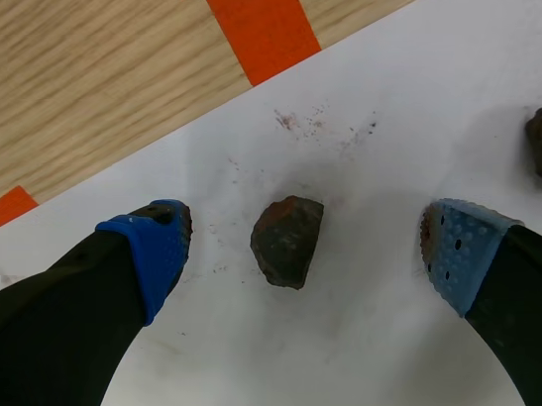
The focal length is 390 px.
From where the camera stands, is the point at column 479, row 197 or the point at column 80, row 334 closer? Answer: point at column 80, row 334
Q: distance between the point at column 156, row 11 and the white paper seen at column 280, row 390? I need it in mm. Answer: 140
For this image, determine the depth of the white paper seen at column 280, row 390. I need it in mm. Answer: 154
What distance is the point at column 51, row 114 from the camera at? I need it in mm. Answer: 113
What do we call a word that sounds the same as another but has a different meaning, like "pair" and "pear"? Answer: It is called a homophone.
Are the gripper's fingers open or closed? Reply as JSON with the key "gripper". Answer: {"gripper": "open"}
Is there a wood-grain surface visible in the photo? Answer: Yes, in the top left.
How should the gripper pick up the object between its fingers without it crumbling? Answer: Squeeze it gently from both sides.
